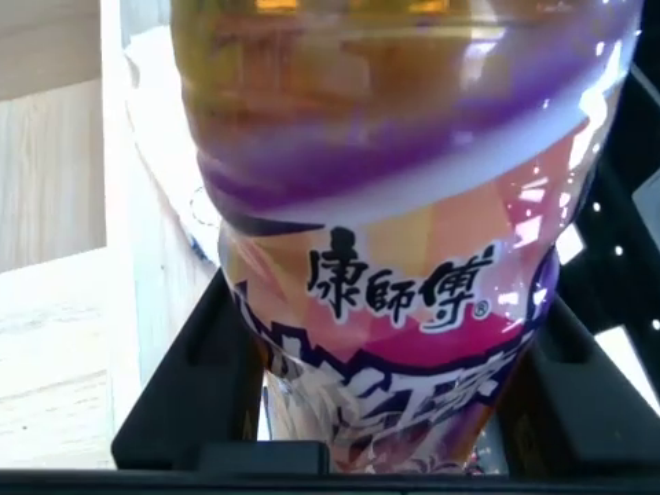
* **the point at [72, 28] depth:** 94.9cm
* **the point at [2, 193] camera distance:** 91.6cm
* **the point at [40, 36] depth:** 94.7cm
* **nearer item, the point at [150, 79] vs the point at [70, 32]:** The point at [150, 79]
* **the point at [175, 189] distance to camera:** 41.8cm
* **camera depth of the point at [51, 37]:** 95.3cm
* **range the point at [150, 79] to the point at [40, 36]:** 77.6cm
